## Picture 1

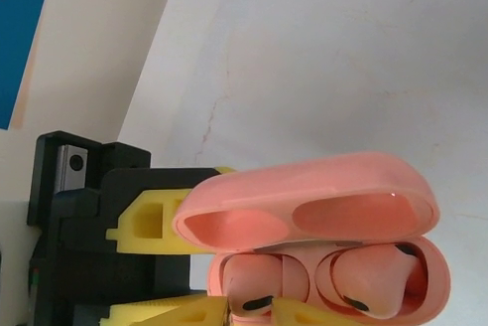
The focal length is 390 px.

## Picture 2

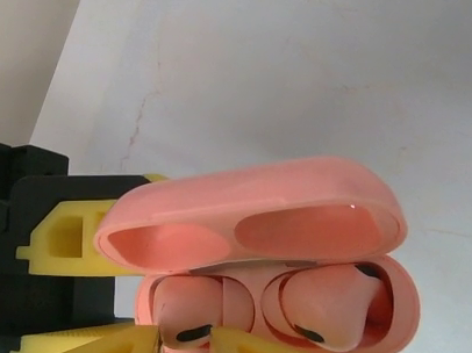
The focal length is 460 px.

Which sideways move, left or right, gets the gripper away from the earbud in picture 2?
left
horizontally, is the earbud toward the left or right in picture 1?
right
